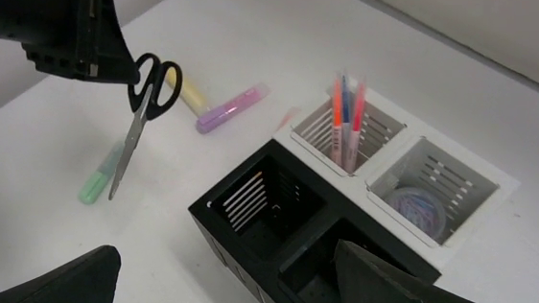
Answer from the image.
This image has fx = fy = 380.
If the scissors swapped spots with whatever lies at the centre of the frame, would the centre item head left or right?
left
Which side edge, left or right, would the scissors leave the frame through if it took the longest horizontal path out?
right
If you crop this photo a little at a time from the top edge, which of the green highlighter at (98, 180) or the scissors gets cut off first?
the scissors
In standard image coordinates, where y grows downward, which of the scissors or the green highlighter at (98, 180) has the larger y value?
the green highlighter
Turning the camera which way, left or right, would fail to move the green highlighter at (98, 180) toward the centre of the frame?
right
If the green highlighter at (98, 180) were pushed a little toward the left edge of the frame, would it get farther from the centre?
yes
